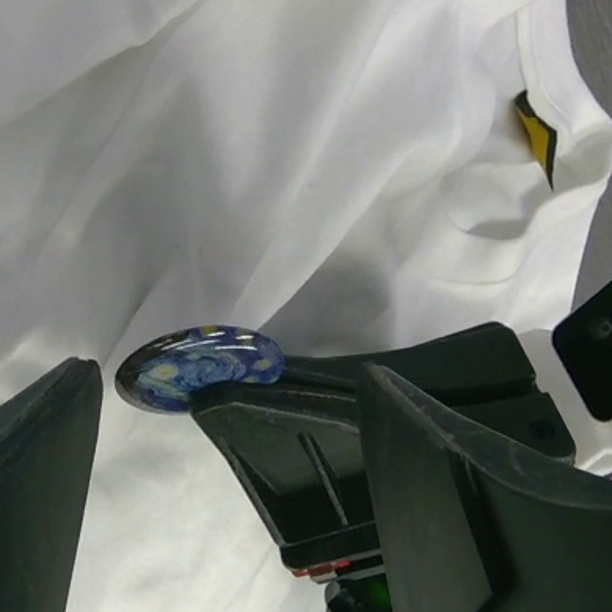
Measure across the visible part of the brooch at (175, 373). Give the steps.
Real span ~ 4.1 cm
Edges: (120, 392), (273, 340)
Span in pixels = sqrt((273 - 120)**2 + (392 - 340)**2) = 162 px
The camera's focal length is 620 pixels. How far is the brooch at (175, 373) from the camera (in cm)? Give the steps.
Distance from the camera = focal length * real span / span in pixels = 620 * 4.1 / 162 = 15.7 cm
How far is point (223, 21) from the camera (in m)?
0.140
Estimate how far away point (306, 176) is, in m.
0.195
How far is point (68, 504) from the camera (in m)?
0.120
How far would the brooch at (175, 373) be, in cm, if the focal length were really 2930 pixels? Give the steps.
Distance from the camera = focal length * real span / span in pixels = 2930 * 4.1 / 162 = 74.2 cm
